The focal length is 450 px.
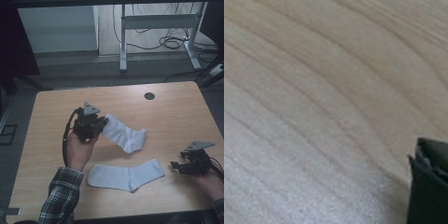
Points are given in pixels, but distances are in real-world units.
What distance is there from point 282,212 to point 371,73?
4.8cm

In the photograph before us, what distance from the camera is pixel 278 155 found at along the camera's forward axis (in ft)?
0.383

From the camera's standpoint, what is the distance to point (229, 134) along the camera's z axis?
0.118 m

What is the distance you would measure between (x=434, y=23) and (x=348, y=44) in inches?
1.07

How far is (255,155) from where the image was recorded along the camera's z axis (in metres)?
0.116

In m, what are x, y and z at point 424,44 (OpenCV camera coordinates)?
(0.025, -0.020, 0.140)

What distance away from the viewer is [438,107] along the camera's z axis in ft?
0.425

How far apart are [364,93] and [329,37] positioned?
0.021 m

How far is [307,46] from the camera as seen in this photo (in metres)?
0.135

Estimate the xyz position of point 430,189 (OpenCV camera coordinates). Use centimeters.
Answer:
(1.7, 1.5, 8.6)

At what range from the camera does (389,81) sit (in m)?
0.132

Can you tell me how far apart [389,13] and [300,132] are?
4.9cm

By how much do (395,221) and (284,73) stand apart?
0.167ft

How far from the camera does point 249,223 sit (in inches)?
4.21

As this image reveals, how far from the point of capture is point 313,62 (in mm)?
132

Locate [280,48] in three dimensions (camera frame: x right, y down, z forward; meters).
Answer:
(-0.017, -0.019, 0.134)

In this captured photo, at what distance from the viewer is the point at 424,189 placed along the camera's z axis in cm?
8.8
